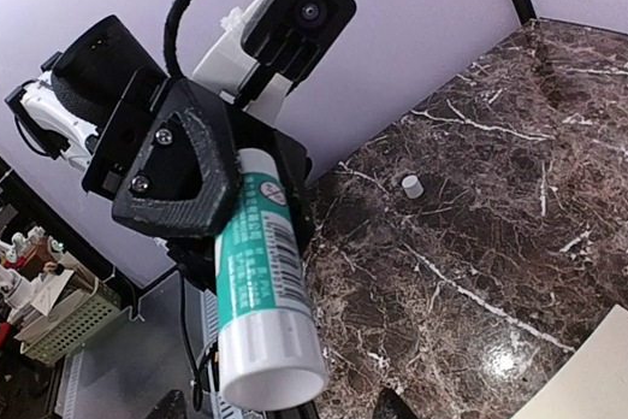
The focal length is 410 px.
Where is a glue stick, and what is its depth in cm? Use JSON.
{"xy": [260, 285], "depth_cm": 9.1}
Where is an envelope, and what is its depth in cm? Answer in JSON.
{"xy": [597, 415], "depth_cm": 22.0}
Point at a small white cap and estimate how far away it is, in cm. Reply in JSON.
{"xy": [413, 184], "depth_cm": 53.1}
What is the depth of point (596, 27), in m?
0.547
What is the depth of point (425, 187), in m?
0.542
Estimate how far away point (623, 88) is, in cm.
41.4
